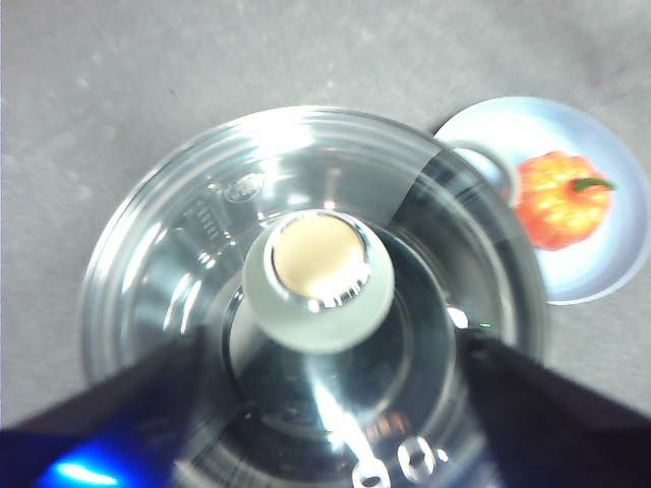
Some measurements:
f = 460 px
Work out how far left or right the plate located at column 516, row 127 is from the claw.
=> 17.9 cm to the right
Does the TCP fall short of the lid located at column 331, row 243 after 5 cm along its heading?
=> yes
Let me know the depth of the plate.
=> 45.4 cm
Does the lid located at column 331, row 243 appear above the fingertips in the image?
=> yes
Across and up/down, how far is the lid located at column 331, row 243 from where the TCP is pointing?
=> 0.1 cm to the left / 0.4 cm up
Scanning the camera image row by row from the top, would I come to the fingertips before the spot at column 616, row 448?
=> yes
